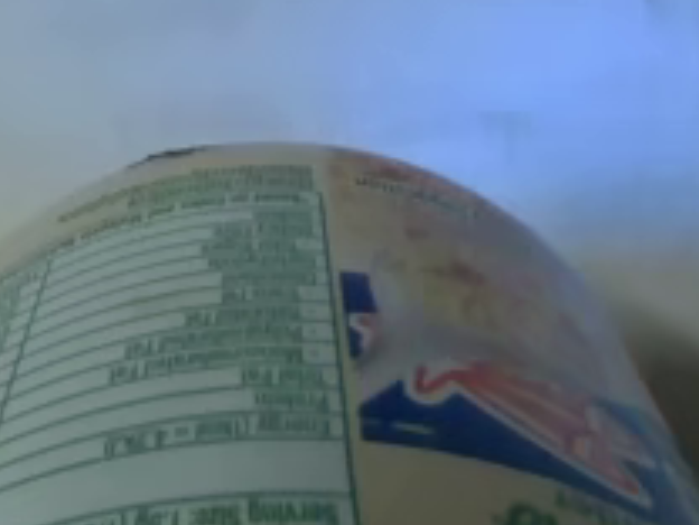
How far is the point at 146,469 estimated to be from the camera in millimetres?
66

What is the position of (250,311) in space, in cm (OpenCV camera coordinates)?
(-0.7, 0.3, 7.7)

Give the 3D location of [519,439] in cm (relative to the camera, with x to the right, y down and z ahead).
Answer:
(1.1, 1.1, 7.1)

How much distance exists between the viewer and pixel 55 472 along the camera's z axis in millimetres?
67

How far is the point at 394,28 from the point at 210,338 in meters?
0.119

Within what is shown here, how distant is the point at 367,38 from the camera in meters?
0.186

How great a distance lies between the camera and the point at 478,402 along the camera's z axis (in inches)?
2.88

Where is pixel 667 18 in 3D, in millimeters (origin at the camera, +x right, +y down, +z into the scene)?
(49, -38, 174)

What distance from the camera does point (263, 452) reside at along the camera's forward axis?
6.6 centimetres

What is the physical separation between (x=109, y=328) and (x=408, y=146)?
0.415 ft

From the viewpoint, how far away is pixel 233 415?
0.069 meters

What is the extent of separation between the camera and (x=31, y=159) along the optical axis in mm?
215

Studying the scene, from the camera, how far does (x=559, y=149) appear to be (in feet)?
0.634

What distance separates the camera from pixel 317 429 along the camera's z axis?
0.222 feet
